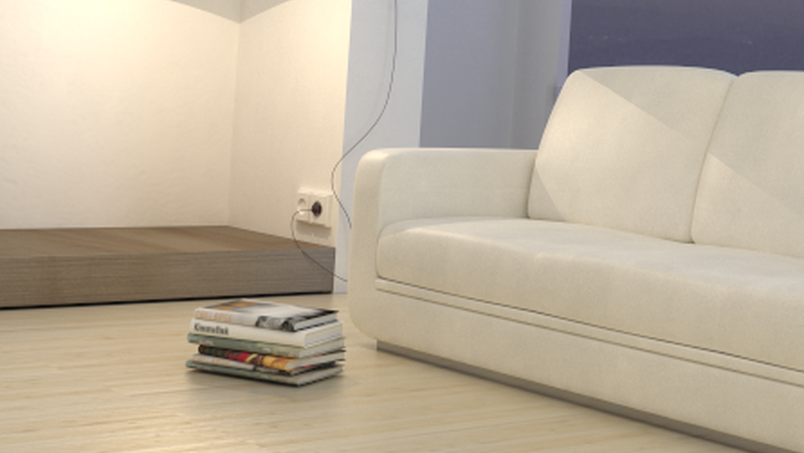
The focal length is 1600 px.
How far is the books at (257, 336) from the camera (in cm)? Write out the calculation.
Opposite edges: (189, 335), (344, 336)
Real size ≈ 39.8 cm
Apparent size = √((344 − 189)² + (336 − 335)²) = 155 px
Depth = focal length × real size ÷ apparent size = 1600 × 39.8 ÷ 155 = 410.8 cm
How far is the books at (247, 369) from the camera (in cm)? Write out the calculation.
Opposite edges: (186, 362), (336, 369)
Real size ≈ 38.7 cm
Apparent size = √((336 − 186)² + (369 − 362)²) = 150 px
Depth = focal length × real size ÷ apparent size = 1600 × 38.7 ÷ 150 = 412.8 cm
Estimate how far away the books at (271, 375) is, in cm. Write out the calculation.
Opposite edges: (185, 364), (341, 372)
Real size ≈ 40.0 cm
Apparent size = √((341 − 185)² + (372 − 364)²) = 156 px
Depth = focal length × real size ÷ apparent size = 1600 × 40.0 ÷ 156 = 410.3 cm
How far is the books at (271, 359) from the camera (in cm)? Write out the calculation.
Opposite edges: (199, 354), (345, 357)
Real size ≈ 37.4 cm
Apparent size = √((345 − 199)² + (357 − 354)²) = 146 px
Depth = focal length × real size ÷ apparent size = 1600 × 37.4 ÷ 146 = 409.9 cm
